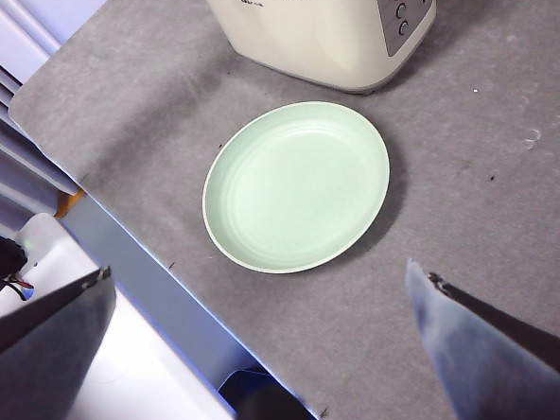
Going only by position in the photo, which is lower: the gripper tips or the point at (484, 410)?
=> The point at (484, 410)
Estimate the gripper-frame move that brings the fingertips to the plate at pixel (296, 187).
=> Right 3.4 cm, down 8.2 cm, forward 30.8 cm
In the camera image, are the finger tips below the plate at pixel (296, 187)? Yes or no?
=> Yes
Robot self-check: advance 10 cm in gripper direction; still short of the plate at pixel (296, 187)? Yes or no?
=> Yes
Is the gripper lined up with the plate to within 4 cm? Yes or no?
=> No
